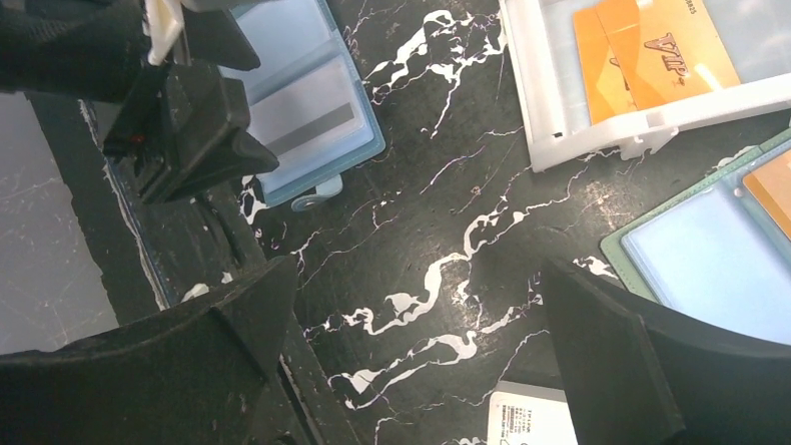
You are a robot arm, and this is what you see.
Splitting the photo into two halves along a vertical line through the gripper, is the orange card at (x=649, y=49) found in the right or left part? Right
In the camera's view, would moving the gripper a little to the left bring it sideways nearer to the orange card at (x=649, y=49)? No
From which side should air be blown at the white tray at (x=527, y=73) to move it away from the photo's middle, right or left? Left
